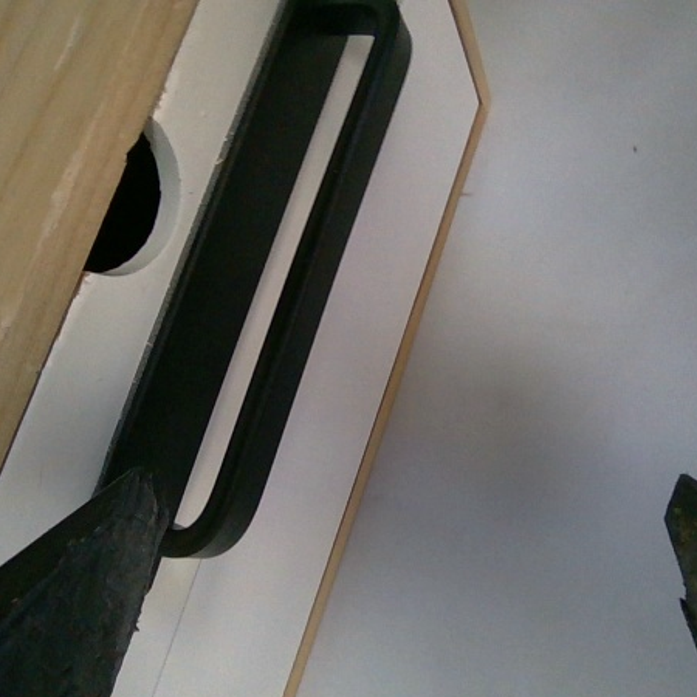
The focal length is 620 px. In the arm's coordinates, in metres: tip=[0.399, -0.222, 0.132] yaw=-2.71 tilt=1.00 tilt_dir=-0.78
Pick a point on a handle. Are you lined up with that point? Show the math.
Handle: pixel (194, 357)
Going straight down, the gripper lands at: (584, 579)
Error right in the picture ≈ -0.066 m
Error up in the picture ≈ 0.046 m
Picture right, in the arm's axes = (cos(yaw), sin(yaw)) = (cos(-2.71), sin(-2.71)) = (-0.908, -0.418)
Picture up, in the arm's axes = (-sin(yaw), cos(yaw)) = (0.418, -0.908)
Move = error right × picture right + error up × picture up = -0.066 × (-0.908, -0.418) + 0.046 × (0.418, -0.908) = (0.079, -0.014) m
Target = tip + move = (0.399, -0.222) + (0.079, -0.014) = (0.478, -0.236) m
Distance to move = √(0.079² + (-0.014)²) = 0.080 m
Lined up (within 0.02 m)? 0.080 ≥ 0.02, so no
